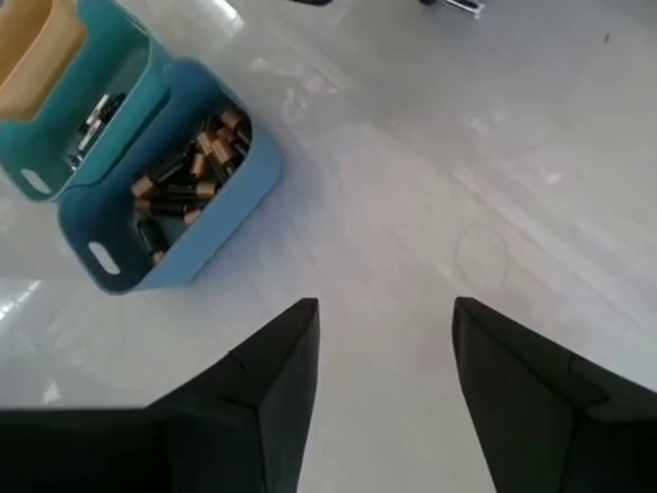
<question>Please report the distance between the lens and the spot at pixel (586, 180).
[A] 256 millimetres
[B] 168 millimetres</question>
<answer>A</answer>
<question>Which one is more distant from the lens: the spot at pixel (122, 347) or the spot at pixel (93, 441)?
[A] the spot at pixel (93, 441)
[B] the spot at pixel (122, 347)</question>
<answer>B</answer>
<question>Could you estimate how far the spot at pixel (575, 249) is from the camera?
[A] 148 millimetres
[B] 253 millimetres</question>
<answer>B</answer>
